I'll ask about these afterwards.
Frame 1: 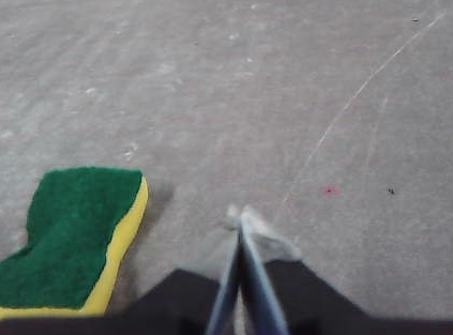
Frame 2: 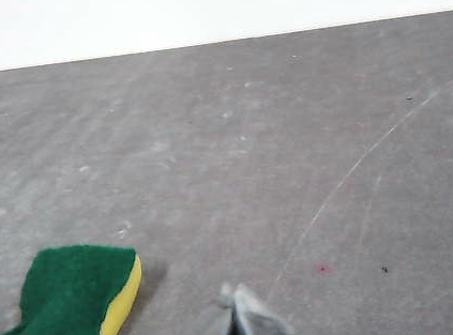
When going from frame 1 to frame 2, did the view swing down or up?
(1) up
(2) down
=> (1)
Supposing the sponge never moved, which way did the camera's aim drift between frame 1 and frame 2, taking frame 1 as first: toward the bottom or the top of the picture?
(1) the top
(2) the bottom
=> (1)
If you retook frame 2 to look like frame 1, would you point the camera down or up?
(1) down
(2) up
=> (1)
